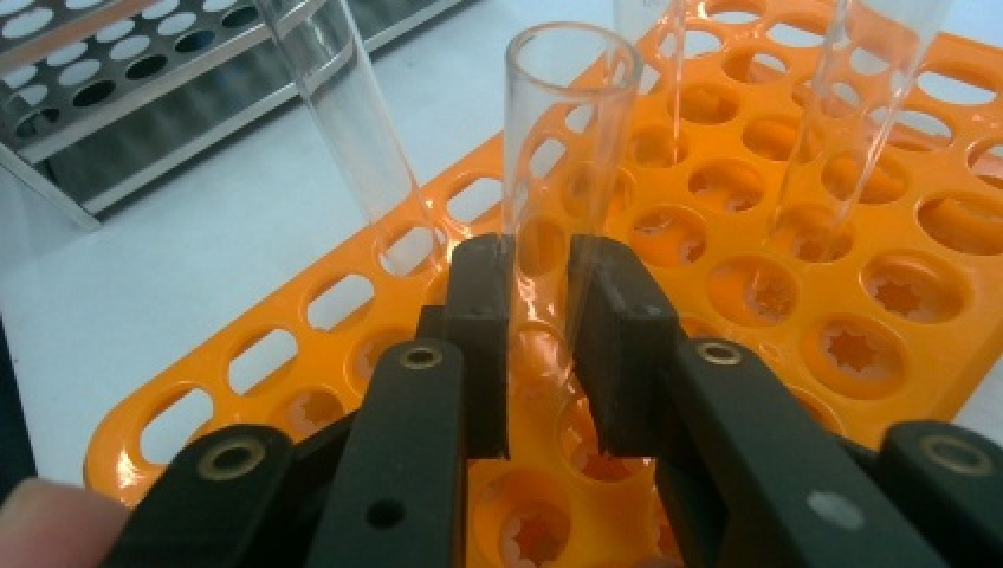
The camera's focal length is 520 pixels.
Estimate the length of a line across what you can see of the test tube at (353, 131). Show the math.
Physical span ~ 1.4 cm
Opposite edges: (327, 144), (386, 116)
Apparent span = sqrt((386 - 327)**2 + (144 - 116)**2) = 65 px
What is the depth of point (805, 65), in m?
0.148
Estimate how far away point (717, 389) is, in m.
0.066
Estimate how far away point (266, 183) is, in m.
0.230
